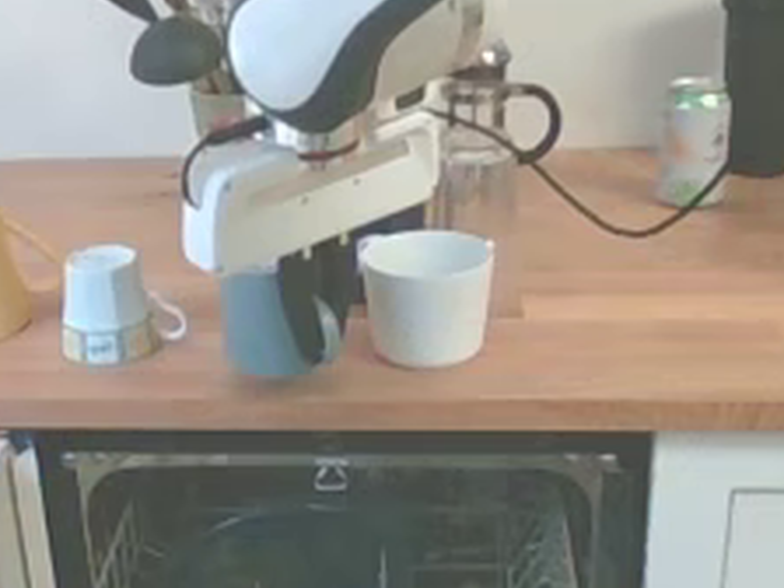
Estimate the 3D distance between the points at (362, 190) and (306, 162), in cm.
6.2
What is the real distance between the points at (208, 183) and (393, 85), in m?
0.16
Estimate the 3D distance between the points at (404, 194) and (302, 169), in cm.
9.8
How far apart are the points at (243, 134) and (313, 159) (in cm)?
5.1
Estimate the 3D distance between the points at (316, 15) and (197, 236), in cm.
21.8
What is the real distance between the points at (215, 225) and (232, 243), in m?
0.02
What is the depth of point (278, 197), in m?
0.92
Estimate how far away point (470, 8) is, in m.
0.79
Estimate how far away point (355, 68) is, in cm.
72.7
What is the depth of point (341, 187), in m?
0.94
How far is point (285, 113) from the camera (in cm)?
76.2
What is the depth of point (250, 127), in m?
0.90
